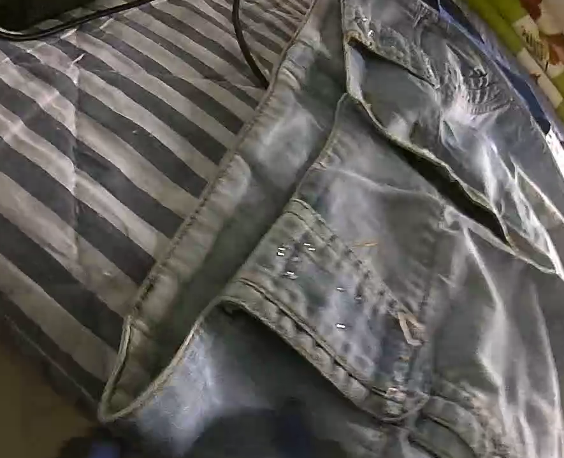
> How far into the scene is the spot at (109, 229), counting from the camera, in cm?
around 13 centimeters
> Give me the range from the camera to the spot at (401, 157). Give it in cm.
around 22 centimeters
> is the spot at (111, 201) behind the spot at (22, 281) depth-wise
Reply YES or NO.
YES
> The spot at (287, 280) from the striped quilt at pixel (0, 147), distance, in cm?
around 12 centimeters
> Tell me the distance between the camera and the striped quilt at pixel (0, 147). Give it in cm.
around 12 centimeters
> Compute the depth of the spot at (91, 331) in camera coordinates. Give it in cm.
around 11 centimeters
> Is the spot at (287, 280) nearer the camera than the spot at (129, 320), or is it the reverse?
the spot at (129, 320)
